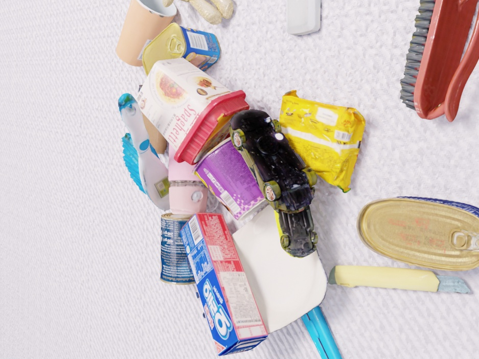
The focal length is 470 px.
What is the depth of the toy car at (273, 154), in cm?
61.0
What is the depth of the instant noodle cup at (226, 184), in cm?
67.6
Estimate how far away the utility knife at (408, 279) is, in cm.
57.9
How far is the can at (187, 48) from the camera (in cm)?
75.7
